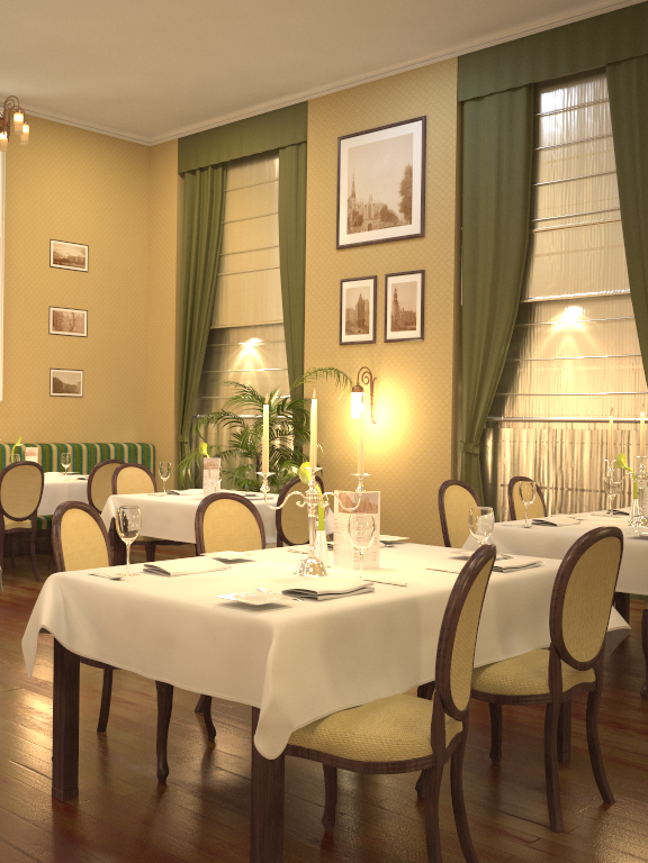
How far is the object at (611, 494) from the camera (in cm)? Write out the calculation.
Edge pixels: (613, 478), (610, 515)
True size: about 22.1 cm
Size in the image = sqrt((613 - 610)^2 + (515 - 478)^2) = 37 px
Focal length: about 1000 px
Depth = focal length * true size / size in the image = 1000 * 22.1 / 37 = 597.3 cm
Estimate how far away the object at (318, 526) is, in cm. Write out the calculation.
Edge pixels: (320, 492), (319, 558)
True size: about 26.3 cm
Size in the image = sqrt((320 - 319)^2 + (558 - 492)^2) = 66 px
Depth = focal length * true size / size in the image = 1000 * 26.3 / 66 = 398.5 cm
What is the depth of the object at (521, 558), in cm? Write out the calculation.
Edge pixels: (496, 561), (541, 560)
True size: about 17.1 cm
Size in the image = sqrt((541 - 496)^2 + (561 - 560)^2) = 45 px
Depth = focal length * true size / size in the image = 1000 * 17.1 / 45 = 380.0 cm
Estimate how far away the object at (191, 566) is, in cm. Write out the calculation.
Edge pixels: (144, 571), (222, 562)
True size: about 27.1 cm
Size in the image = sqrt((222 - 144)^2 + (571 - 562)^2) = 79 px
Depth = focal length * true size / size in the image = 1000 * 27.1 / 79 = 343.0 cm
